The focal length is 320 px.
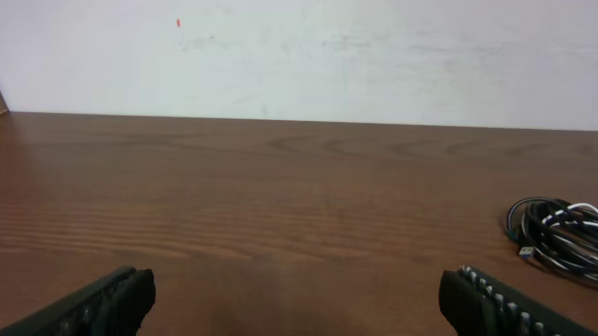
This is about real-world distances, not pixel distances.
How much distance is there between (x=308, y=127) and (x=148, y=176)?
28.9 centimetres

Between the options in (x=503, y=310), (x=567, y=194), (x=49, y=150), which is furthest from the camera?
(x=49, y=150)

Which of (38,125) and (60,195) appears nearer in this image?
(60,195)

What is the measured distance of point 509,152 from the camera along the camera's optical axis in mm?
538

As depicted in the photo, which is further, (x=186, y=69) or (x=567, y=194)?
(x=186, y=69)

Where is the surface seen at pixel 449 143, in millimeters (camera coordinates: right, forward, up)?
(264, 562, 43)

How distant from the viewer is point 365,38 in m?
0.551

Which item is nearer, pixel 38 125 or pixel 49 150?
pixel 49 150

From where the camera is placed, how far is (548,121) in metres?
0.617

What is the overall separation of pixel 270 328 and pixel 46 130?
55.8 centimetres

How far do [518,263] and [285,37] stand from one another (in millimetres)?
467

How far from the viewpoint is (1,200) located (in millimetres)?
391

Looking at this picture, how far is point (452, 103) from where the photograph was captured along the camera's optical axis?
60.5cm

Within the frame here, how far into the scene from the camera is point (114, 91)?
2.010 feet

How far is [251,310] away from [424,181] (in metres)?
0.301

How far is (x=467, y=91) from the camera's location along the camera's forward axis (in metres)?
0.592

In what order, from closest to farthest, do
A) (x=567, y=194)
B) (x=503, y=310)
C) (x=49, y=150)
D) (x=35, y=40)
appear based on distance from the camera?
(x=503, y=310)
(x=567, y=194)
(x=49, y=150)
(x=35, y=40)

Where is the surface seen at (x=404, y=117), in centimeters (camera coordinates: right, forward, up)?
(20.3, 62.1, 9.7)

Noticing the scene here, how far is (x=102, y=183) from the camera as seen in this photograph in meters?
0.428

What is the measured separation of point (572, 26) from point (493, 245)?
444 millimetres

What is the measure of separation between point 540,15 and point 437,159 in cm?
29.6

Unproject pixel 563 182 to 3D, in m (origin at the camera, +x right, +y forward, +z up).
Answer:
(0.384, 0.460, -0.022)

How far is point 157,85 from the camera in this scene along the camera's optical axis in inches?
23.79
